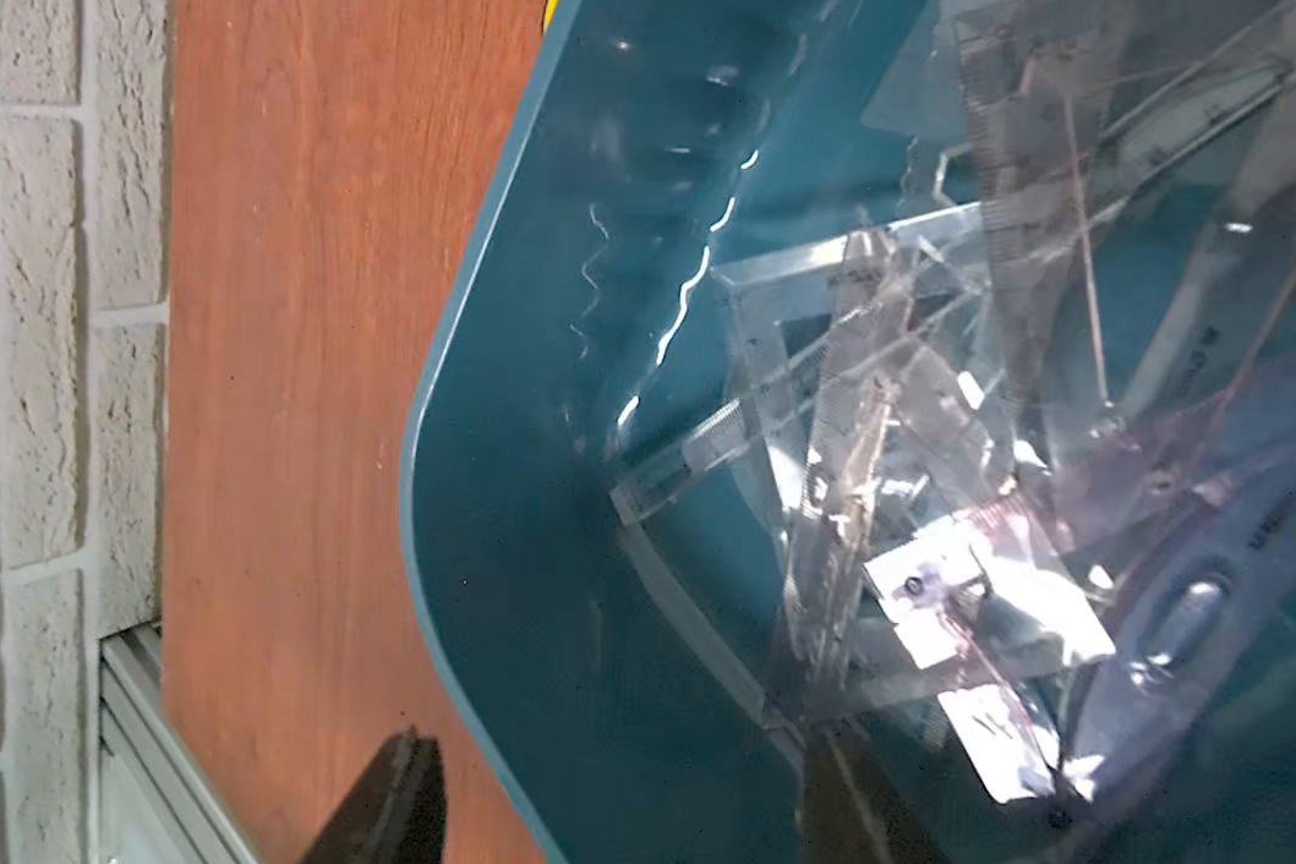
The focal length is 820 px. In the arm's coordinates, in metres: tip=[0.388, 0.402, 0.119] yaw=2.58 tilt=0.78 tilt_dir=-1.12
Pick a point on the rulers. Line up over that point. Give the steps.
Rulers: at (953, 487)
Where the gripper would land: (946, 552)
Gap right in the picture ≈ 0.001 m
Gap up in the picture ≈ 0.014 m
Picture right, in the arm's axes = (cos(yaw), sin(yaw)) = (cos(2.58), sin(2.58)) = (-0.846, 0.533)
Picture up, in the arm's axes = (-sin(yaw), cos(yaw)) = (-0.533, -0.846)
Move = gap right × picture right + gap up × picture up = 0.001 × (-0.846, 0.533) + 0.014 × (-0.533, -0.846) = (-0.008, -0.011) m
New position = tip + move = (0.388, 0.402) + (-0.008, -0.011) = (0.380, 0.391) m
Distance to move = √((-0.008)² + (-0.011)²) = 0.014 m
Lined up already (within 0.02 m)? 0.014 < 0.02, so yes
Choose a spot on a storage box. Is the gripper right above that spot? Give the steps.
Storage box: at (439, 487)
Where the gripper would land: (946, 552)
Gap right in the picture ≈ -0.101 m
Gap up in the picture ≈ 0.006 m
Picture right, in the arm's axes = (cos(yaw), sin(yaw)) = (cos(2.58), sin(2.58)) = (-0.846, 0.533)
Picture up, in the arm's axes = (-sin(yaw), cos(yaw)) = (-0.533, -0.846)
Move = gap right × picture right + gap up × picture up = -0.101 × (-0.846, 0.533) + 0.006 × (-0.533, -0.846) = (0.082, -0.059) m
New position = tip + move = (0.388, 0.402) + (0.082, -0.059) = (0.470, 0.343) m
Distance to move = √(0.082² + (-0.059)²) = 0.101 m
Lined up (within 0.02 m)? 0.101 ≥ 0.02, so no
